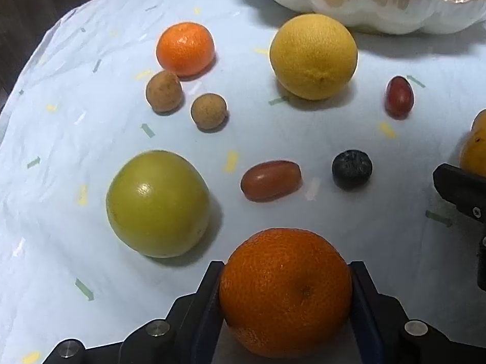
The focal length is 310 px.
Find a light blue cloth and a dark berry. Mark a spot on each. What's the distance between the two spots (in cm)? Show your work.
Light blue cloth: pixel (50, 148), depth ≈ 18.7 cm
Dark berry: pixel (351, 171), depth ≈ 15.5 cm
Offset across the image ≈ 21.2 cm
Depth offset = 18.7 - 15.5 = 3.2 cm
Straight-line distance = √(offset across the image² + depth offset²) = √(21.2² + 3.2²) = 21.4 cm
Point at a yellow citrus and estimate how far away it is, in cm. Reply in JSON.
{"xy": [313, 55], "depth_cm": 16.3}
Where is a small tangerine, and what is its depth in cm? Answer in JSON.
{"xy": [185, 49], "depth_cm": 19.9}
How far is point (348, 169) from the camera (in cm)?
15.6
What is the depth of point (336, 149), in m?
0.18
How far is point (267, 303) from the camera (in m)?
0.09
